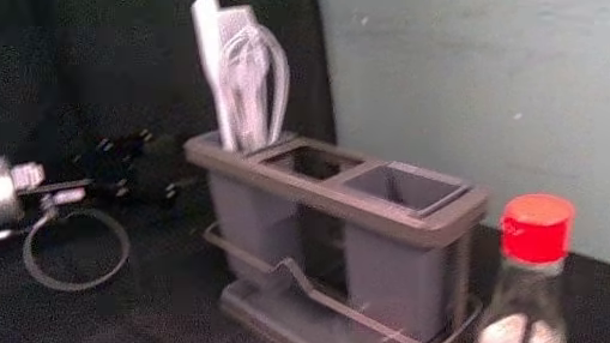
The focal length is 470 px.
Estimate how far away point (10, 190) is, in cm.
40.5
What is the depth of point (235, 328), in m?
0.42
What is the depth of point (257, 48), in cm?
33.0
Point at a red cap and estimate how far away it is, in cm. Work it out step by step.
Pixel: (536, 222)
Opposite edges: (501, 220), (569, 235)
Size in pixels = √((569 - 501)² + (235 - 220)²) = 70 px
Actual size ≈ 3.2 cm
Distance = focal length × actual size / size in pixels = 470 × 3.2 / 70 = 21.5 cm
